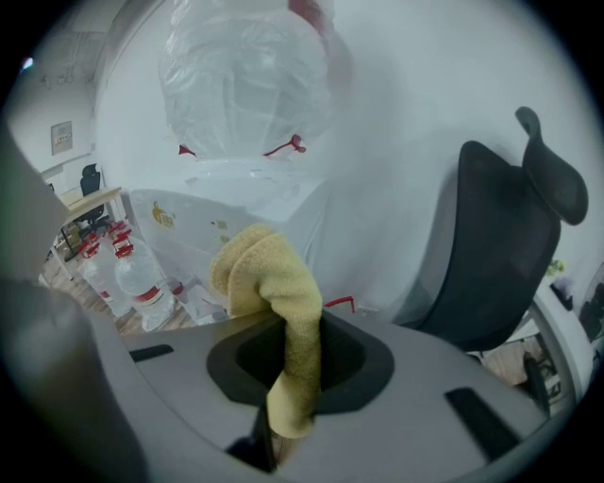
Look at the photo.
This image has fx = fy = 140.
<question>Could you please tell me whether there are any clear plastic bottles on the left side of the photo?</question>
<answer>Yes, there are.</answer>
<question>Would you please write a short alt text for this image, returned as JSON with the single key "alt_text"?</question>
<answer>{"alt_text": "Wrist-camera view of a yellow fabric item on a grey surface, with a dark office chair to the right"}</answer>
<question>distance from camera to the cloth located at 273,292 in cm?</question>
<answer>8.7</answer>
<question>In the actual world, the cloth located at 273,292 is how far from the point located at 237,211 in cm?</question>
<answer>5.9</answer>
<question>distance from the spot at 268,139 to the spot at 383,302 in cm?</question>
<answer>55.4</answer>
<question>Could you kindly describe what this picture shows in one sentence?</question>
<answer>A fisheye view of a room shows a yellow fabric item in front of the camera, a white appliance-like object with a clear plastic bag above it, large clear bottles on the left, and a dark office chair on the right.</answer>
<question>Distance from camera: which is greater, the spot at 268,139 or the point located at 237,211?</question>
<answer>spot at 268,139</answer>
